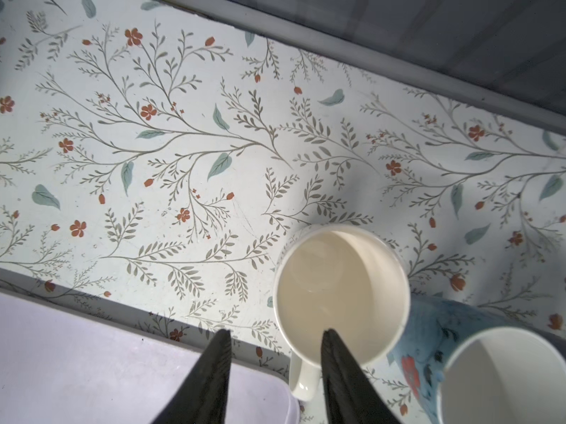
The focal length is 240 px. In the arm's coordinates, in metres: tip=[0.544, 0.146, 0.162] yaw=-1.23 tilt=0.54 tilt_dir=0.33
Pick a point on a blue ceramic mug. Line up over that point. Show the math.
Blue ceramic mug: at (453, 351)
Going straight down, the gripper lands at: (274, 302)
Gap right in the image ≈ 0.105 m
Gap up in the image ≈ -0.026 m
Image right, in the arm's axes = (cos(yaw), sin(yaw)) = (cos(-1.23), sin(-1.23)) = (0.334, -0.942)
Image up, in the arm's axes = (-sin(yaw), cos(yaw)) = (0.942, 0.334)
Move = gap right * image right + gap up * image up = 0.105 * (0.334, -0.942) + (-0.026) * (0.942, 0.334) = (0.011, -0.108) m
Goal = tip + move = (0.544, 0.146) + (0.011, -0.108) = (0.555, 0.038) m
Length of the move = sqrt(0.011^2 + (-0.108)^2) = 0.109 m
Already lined up (within 0.02 m)? 0.109 >= 0.02, so no
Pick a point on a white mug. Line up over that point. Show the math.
White mug: at (365, 308)
Going straight down, the gripper lands at: (274, 302)
Gap right in the image ≈ 0.071 m
Gap up in the image ≈ -0.016 m
Image right, in the arm's axes = (cos(yaw), sin(yaw)) = (cos(-1.23), sin(-1.23)) = (0.334, -0.942)
Image up, in the arm's axes = (-sin(yaw), cos(yaw)) = (0.942, 0.334)
Move = gap right * image right + gap up * image up = 0.071 * (0.334, -0.942) + (-0.016) * (0.942, 0.334) = (0.009, -0.072) m
Goal = tip + move = (0.544, 0.146) + (0.009, -0.072) = (0.553, 0.074) m
Length of the move = sqrt(0.009^2 + (-0.072)^2) = 0.073 m
Already lined up (within 0.02 m)? 0.073 >= 0.02, so no
